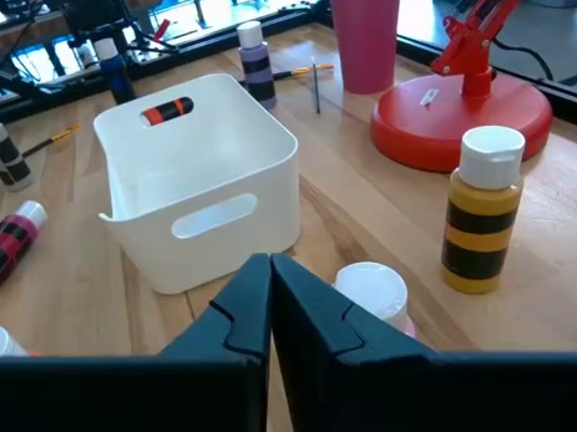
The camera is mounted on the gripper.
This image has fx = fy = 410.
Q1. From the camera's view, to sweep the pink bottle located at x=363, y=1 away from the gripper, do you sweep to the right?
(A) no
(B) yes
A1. (B)

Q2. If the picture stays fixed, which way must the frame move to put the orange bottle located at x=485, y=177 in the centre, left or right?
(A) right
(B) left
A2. (A)

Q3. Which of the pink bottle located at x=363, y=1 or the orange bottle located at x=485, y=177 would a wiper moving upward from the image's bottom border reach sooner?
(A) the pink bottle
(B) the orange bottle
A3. (B)

